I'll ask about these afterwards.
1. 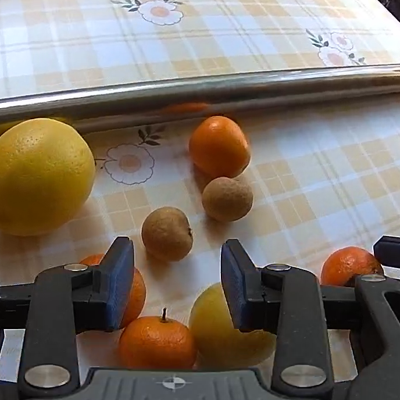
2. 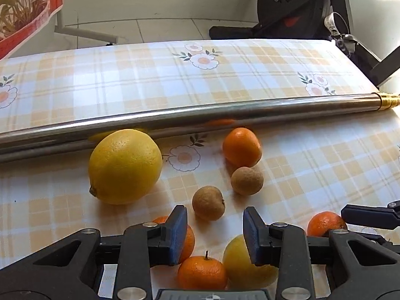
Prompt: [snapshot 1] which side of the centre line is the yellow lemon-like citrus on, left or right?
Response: left

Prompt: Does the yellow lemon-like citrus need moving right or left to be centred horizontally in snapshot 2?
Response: right

